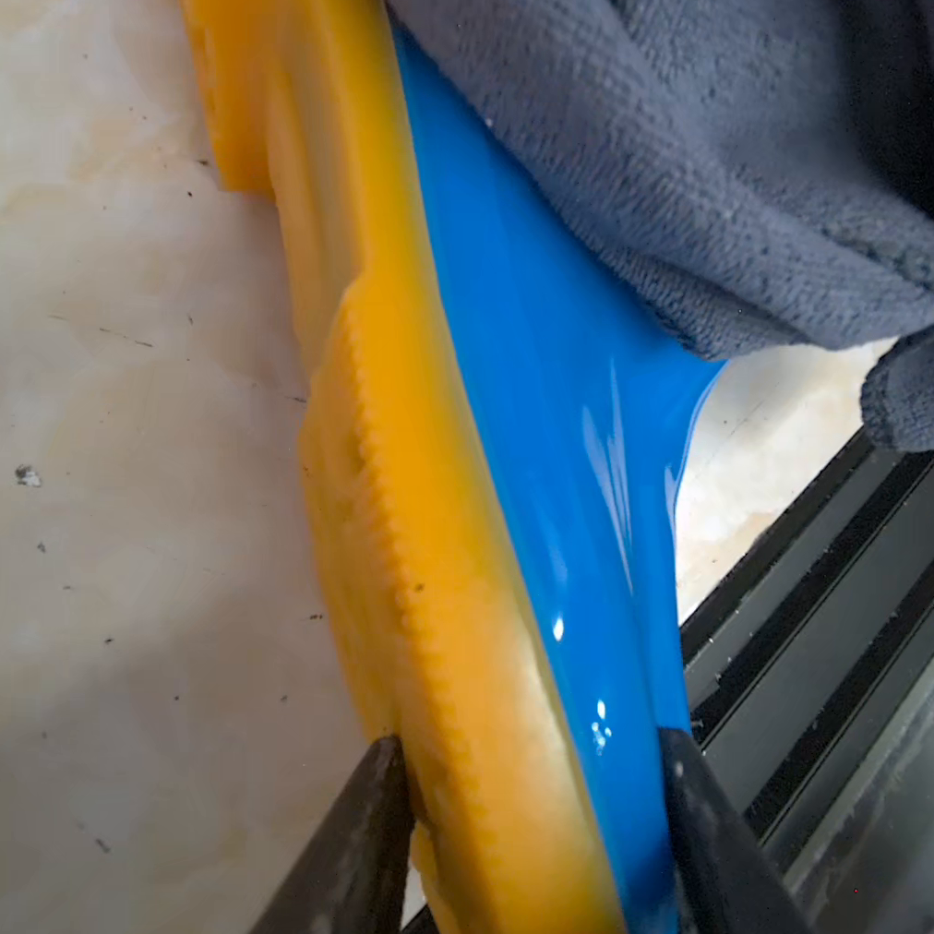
Are the gripper fingertips closer than 10cm to the orange sole at pixel (394, 471)? Answer: Yes.
